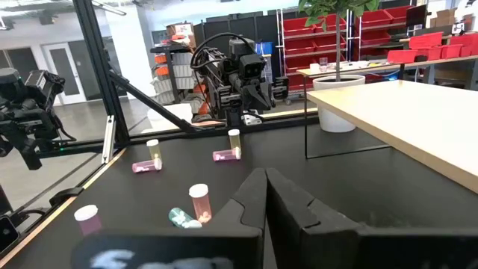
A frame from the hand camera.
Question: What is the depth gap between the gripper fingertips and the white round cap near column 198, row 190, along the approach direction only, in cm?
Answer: 20.5

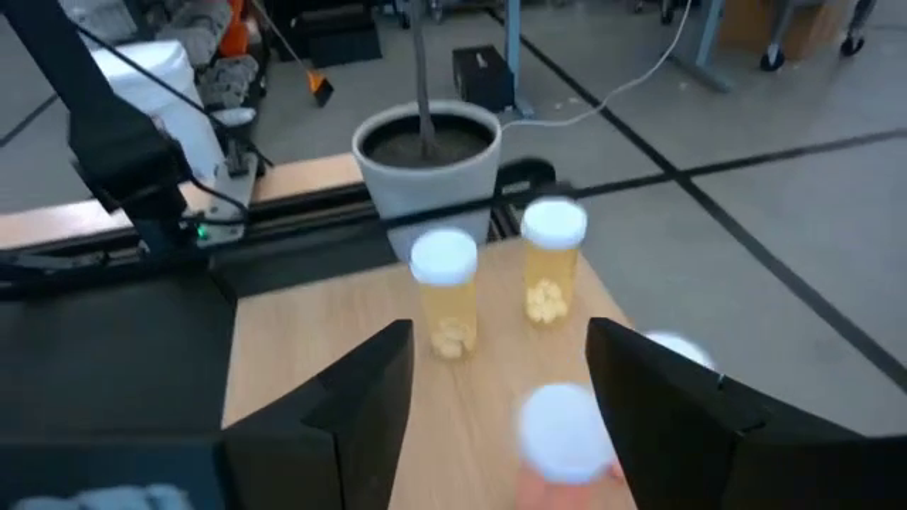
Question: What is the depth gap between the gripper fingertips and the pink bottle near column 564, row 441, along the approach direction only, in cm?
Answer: 0.6

